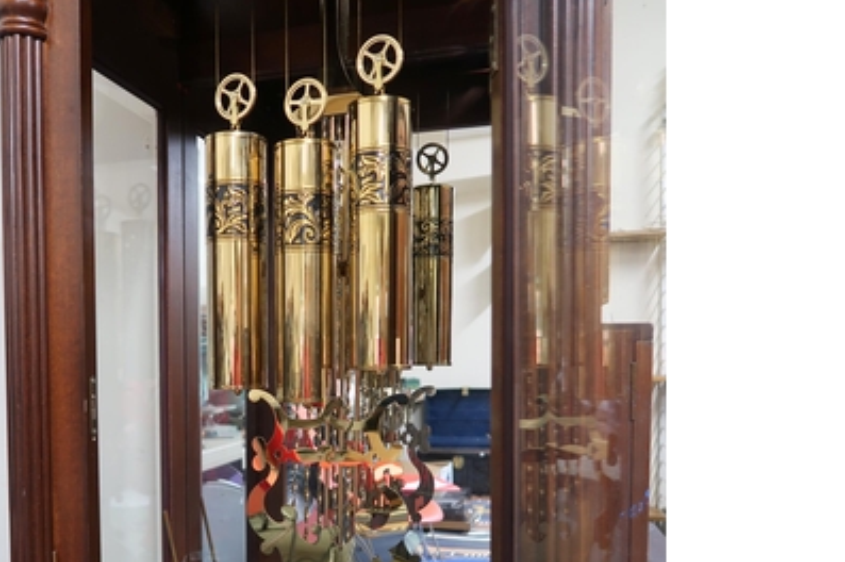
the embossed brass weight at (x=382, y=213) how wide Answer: 2.1 inches.
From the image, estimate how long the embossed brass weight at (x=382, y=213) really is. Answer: 11.8 inches.
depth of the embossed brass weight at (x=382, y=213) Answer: 30.3 inches.
